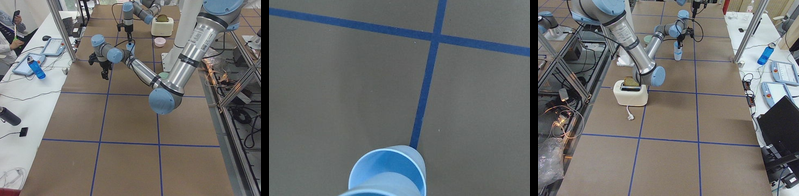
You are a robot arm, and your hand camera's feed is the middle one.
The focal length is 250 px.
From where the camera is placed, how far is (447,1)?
12.11 inches

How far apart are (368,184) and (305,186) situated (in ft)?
0.659

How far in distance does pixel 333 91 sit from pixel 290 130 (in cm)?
8.3

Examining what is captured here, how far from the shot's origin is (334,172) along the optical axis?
0.335m

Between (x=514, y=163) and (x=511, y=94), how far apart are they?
0.269 feet

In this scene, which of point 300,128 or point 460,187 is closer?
point 460,187

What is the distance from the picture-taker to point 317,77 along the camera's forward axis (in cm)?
34.3

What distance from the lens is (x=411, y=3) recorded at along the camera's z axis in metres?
0.317

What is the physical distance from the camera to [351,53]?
332mm

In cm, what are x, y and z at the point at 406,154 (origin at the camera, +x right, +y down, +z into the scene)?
(0.7, 6.0, 26.3)

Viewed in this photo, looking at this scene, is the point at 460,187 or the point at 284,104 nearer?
the point at 460,187

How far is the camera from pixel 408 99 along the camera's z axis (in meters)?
0.316

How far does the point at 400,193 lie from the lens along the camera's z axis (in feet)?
0.567

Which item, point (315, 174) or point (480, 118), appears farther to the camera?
point (315, 174)

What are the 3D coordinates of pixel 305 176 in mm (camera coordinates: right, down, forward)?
(-131, 109, 344)

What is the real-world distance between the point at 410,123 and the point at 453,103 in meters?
0.059

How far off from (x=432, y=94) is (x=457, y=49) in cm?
6.2

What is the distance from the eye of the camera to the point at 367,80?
0.327 m

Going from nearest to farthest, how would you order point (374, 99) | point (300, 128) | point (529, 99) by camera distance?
point (529, 99) < point (374, 99) < point (300, 128)

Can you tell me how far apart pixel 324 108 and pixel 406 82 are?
4.65 inches

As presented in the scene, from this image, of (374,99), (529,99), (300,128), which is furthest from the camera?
(300,128)

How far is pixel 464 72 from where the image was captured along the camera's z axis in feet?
0.990

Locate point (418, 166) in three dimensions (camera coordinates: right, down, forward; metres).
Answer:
(0.021, 0.073, 0.261)
